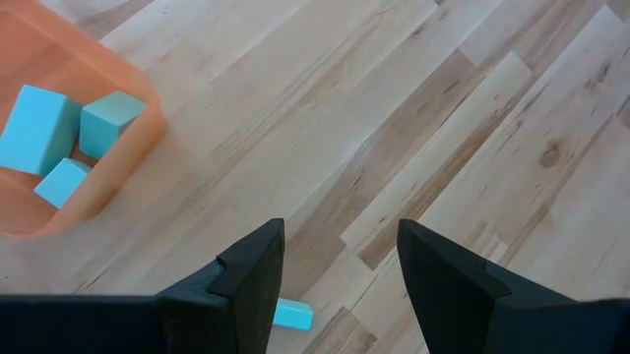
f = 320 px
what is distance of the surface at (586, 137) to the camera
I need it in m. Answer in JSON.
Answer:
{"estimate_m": 0.349}
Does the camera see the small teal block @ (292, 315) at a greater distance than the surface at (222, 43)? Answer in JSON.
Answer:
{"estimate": false}
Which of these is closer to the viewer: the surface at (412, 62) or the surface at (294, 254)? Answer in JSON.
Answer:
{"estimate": "surface at (294, 254)"}
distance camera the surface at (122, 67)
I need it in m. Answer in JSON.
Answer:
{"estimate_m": 0.228}
